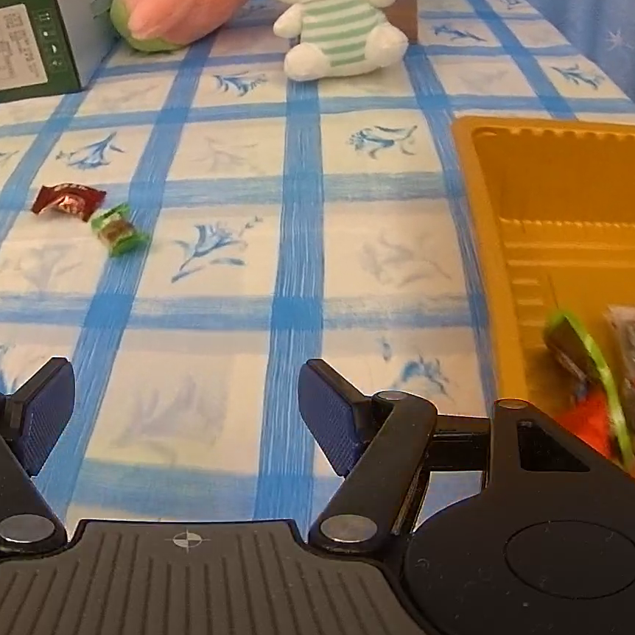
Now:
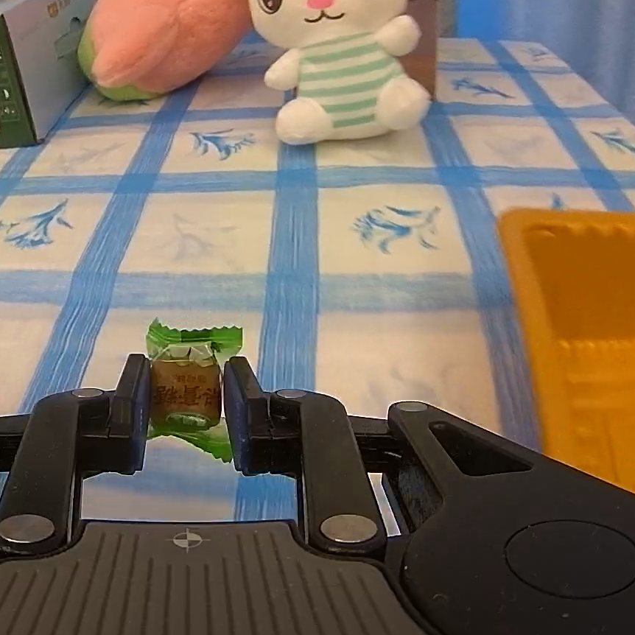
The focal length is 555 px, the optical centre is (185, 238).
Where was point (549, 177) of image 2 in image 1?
[510, 102]
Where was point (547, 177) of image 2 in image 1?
[508, 103]
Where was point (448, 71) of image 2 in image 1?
[429, 18]
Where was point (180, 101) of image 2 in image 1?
[201, 50]
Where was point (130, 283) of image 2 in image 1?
[177, 188]
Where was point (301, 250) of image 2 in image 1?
[308, 158]
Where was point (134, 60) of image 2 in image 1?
[164, 17]
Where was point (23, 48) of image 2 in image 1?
[67, 10]
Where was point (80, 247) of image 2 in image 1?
[133, 165]
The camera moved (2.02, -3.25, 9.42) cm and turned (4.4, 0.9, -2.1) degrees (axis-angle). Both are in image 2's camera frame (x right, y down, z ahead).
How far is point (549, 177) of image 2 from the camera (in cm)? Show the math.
In image 1: (510, 102)
Lens distortion: too large to triangulate
Estimated depth: about 34.3 cm
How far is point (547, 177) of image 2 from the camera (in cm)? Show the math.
In image 1: (508, 103)
Lens distortion: too large to triangulate
Estimated depth: about 34.2 cm
